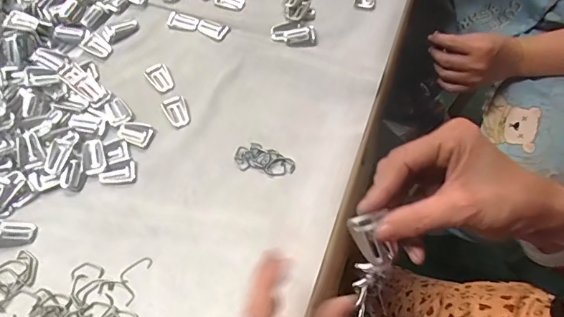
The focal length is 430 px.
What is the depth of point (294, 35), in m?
0.553
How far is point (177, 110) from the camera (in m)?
0.510
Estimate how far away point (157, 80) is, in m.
0.526
